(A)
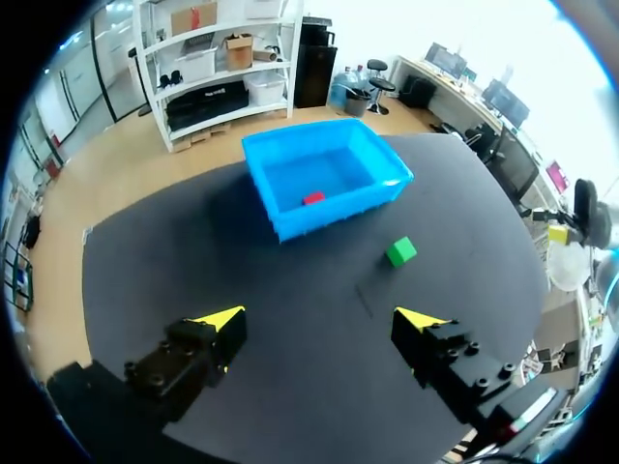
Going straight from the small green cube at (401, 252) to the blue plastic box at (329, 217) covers 114 millimeters.
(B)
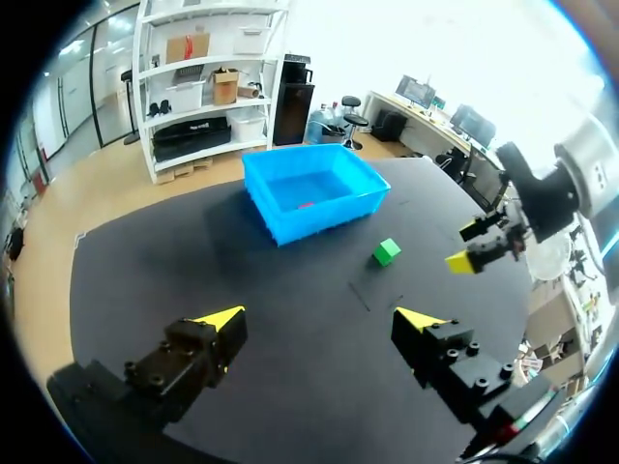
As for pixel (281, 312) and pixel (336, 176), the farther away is pixel (336, 176).
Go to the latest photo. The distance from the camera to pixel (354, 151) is 2188 millimeters.
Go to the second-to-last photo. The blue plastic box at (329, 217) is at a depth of 285 millimeters.
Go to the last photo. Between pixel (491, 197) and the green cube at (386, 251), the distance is 1820 millimeters.
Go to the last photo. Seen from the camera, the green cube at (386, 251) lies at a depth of 309 millimeters.
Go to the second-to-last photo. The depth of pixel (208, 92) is 1189 millimeters.
